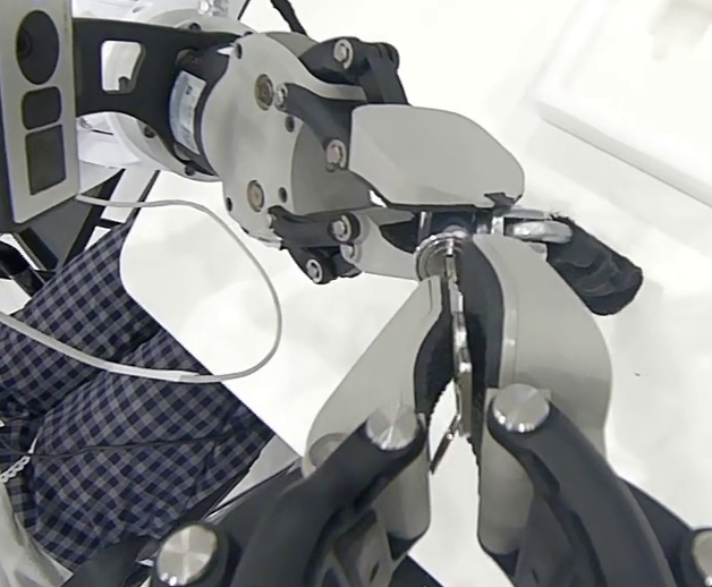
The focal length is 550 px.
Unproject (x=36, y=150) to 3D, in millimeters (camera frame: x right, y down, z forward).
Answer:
(-86, -39, 162)

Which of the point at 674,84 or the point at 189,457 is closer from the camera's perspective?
the point at 674,84

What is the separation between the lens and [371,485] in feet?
0.25

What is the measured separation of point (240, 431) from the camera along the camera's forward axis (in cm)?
73.4

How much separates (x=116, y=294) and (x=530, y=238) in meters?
0.72

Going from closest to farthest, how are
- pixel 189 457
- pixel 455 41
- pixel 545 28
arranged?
1. pixel 545 28
2. pixel 455 41
3. pixel 189 457

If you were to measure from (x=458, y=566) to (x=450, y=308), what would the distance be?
15.50 inches

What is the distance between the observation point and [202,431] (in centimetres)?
72.4

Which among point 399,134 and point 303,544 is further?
point 399,134

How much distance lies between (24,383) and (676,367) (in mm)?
817

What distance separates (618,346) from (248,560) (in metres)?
0.38

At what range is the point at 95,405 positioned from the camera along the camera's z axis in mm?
737

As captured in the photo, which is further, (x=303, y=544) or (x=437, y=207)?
(x=437, y=207)

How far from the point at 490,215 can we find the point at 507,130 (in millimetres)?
333

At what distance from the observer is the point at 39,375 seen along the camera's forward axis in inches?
32.12

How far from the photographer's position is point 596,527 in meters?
0.06

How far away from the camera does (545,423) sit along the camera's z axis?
76 mm

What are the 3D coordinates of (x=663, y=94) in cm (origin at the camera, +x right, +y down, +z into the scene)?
(21.9, -14.6, 35.4)

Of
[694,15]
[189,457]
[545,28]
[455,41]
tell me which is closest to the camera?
[694,15]

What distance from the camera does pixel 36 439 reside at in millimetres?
767

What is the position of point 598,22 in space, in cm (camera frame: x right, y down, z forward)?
(18.1, -21.2, 38.4)

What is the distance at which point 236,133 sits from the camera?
8.38 inches

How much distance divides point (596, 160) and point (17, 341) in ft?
2.56
